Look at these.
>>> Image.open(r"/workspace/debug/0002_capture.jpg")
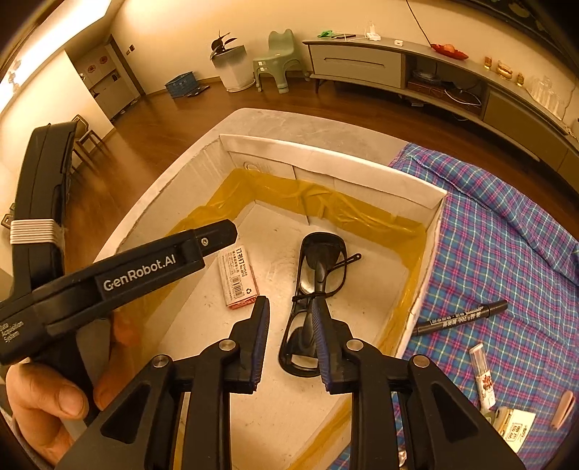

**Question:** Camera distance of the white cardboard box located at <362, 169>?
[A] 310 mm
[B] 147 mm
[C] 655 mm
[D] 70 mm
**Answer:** B

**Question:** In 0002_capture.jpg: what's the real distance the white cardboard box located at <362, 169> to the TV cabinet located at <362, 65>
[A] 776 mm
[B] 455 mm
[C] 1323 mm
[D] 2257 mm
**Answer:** C

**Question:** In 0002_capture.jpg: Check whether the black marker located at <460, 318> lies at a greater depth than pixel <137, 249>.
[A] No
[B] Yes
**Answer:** B

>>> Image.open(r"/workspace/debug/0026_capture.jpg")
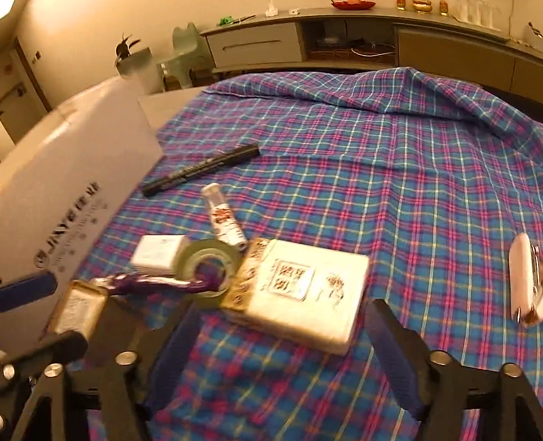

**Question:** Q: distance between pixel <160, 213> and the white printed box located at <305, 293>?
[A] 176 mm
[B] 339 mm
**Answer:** A

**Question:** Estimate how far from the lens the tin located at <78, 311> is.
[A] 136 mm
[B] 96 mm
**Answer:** A

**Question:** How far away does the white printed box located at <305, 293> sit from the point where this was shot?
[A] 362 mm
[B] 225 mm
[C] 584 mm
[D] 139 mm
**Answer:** D

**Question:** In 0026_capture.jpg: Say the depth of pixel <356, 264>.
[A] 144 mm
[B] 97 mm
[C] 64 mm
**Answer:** A

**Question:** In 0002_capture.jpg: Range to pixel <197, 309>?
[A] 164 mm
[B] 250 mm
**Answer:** B

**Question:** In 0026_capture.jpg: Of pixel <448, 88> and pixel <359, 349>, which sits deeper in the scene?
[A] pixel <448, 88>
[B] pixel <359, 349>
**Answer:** A

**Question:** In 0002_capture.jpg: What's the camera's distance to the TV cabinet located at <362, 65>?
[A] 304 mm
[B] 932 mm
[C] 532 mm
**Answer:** B

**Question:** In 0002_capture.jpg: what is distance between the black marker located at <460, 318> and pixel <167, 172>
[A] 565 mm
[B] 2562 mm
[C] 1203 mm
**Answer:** A

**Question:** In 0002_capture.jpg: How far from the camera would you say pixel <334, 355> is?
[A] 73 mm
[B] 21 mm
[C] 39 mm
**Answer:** A

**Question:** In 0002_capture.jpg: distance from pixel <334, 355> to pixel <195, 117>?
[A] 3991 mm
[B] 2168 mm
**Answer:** B

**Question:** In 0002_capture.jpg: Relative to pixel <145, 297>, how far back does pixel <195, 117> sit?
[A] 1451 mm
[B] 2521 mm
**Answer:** A

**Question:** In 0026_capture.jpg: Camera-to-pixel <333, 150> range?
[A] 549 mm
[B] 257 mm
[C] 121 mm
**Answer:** B

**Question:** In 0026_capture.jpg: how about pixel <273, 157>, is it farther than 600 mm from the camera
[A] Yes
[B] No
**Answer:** B

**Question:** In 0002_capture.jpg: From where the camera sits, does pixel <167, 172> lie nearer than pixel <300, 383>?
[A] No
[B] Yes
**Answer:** A

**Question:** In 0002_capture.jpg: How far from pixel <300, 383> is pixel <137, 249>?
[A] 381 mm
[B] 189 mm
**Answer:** B

